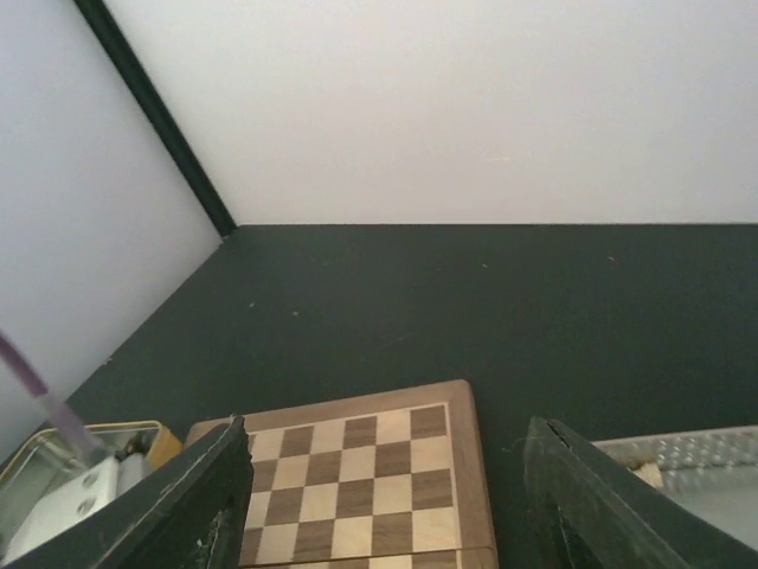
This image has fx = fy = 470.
- How far to the left or right of where the gripper is pointing is the square wooden chessboard at pixel (370,483)?
- left: 1.0 cm
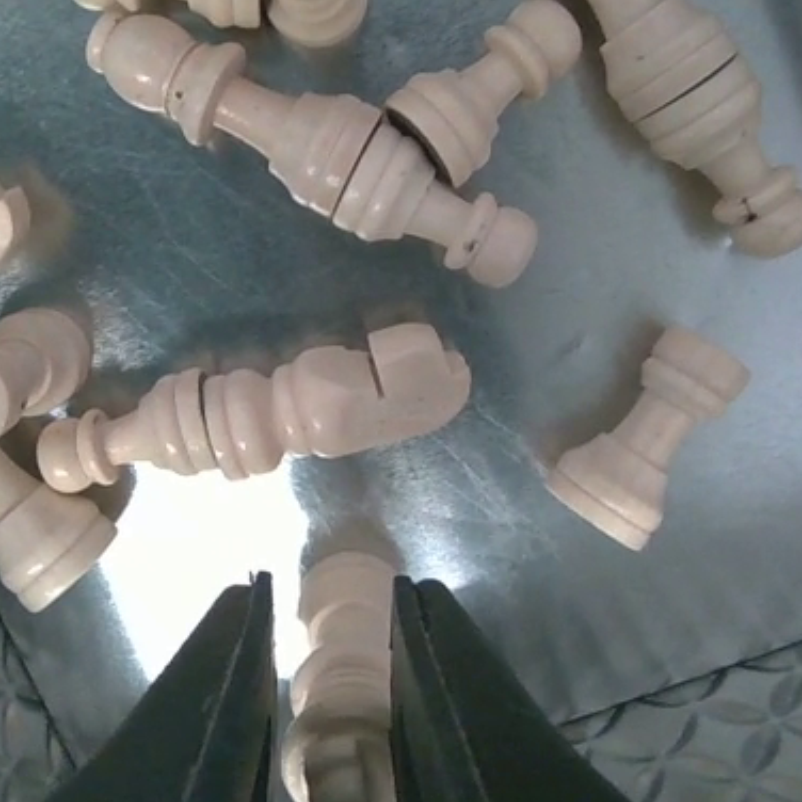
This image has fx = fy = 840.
- How far to the left or right of where the gripper is pointing is the small cream pawn at pixel (608,480)?
- right: 4.0 cm
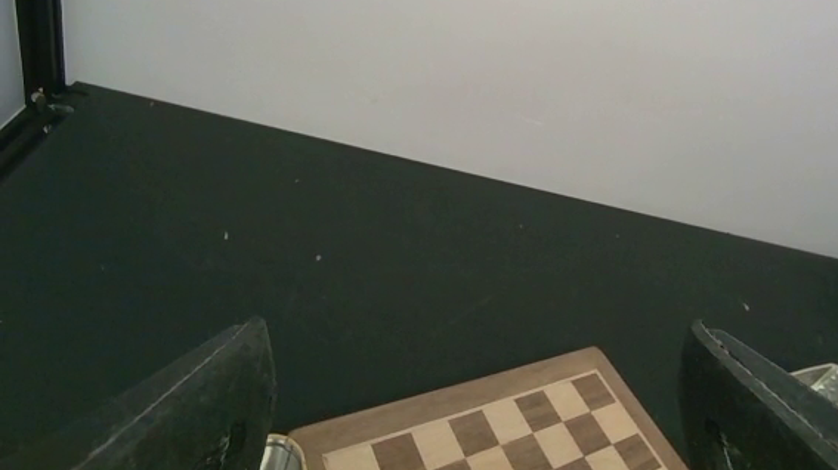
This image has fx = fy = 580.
- How far to the left or right of where the gripper is pointing is the tan-and-brown checked board at pixel (553,435)?
- right: 5.6 cm
